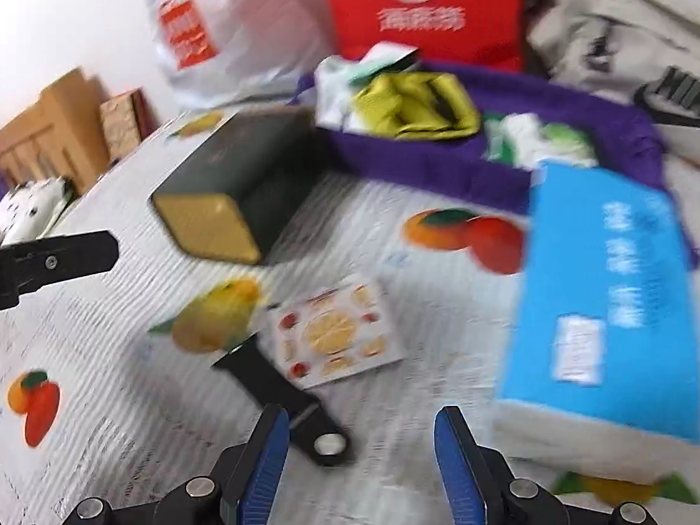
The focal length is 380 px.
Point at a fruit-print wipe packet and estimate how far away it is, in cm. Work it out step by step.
Location: (327, 336)
Edges: (274, 353), (390, 312)
Size in pixels = √((390 - 274)² + (353 - 312)²) = 123 px
Physical size ≈ 6.8 cm
Depth = focal length · physical size / size in pixels = 380 · 6.8 / 123 = 21.0 cm
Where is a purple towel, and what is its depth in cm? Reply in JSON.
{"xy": [627, 143], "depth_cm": 26.2}
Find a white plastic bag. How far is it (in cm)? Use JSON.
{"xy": [234, 39], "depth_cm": 34.8}
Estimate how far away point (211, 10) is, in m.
0.31
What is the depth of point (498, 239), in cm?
23.5
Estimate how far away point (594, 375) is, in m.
0.11
